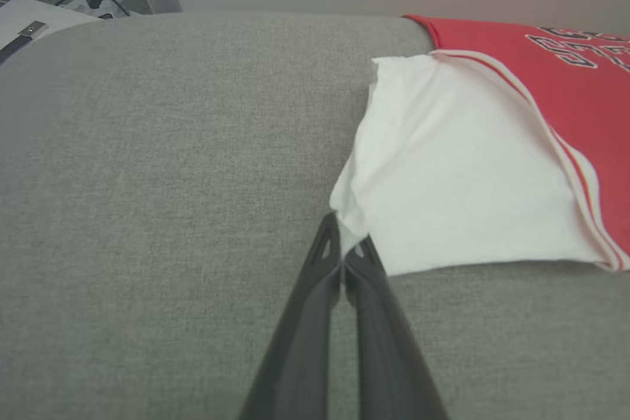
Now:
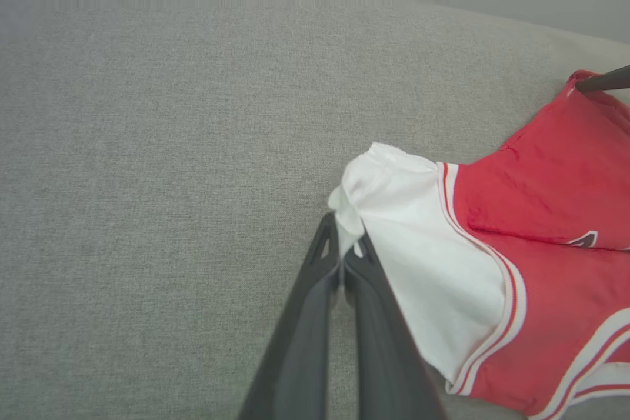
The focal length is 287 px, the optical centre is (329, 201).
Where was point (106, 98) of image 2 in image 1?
[162, 337]
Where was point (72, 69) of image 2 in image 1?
[97, 262]
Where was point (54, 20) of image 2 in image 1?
[60, 144]
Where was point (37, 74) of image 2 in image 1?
[42, 274]
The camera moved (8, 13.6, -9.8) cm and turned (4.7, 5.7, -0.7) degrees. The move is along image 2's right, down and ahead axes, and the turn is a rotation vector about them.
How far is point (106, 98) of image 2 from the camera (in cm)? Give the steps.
In image 1: (162, 337)
Lens distortion: too large to triangulate
Estimated depth ≈ 19.9 cm
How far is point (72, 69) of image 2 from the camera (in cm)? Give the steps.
In image 1: (97, 262)
Lens distortion: too large to triangulate
Estimated depth ≈ 20.8 cm
